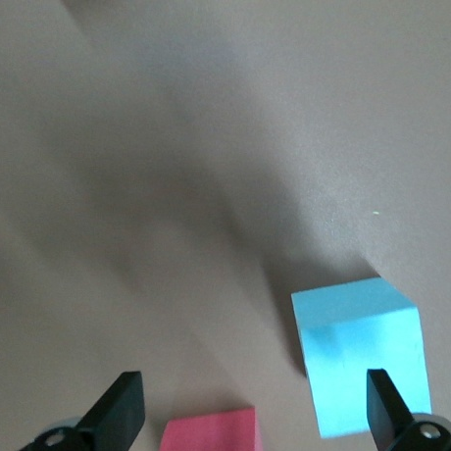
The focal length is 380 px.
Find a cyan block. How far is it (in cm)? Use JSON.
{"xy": [360, 325], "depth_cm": 18.2}
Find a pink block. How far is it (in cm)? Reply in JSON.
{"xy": [218, 441], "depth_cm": 21.6}
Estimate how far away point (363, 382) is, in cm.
18.7
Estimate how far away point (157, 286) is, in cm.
23.2
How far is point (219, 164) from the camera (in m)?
0.222
